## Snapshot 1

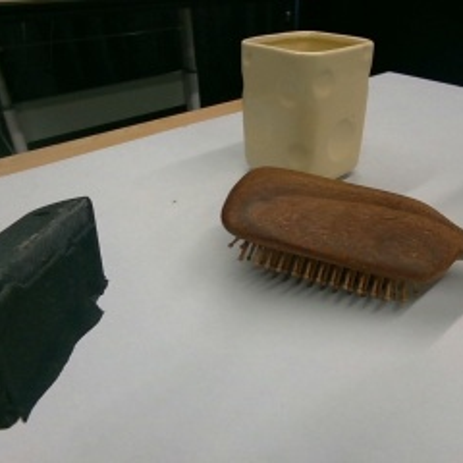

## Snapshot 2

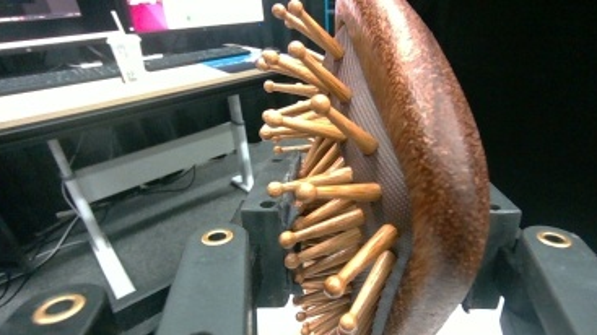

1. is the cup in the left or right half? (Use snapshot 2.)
left
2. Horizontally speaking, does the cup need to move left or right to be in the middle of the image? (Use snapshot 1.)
left
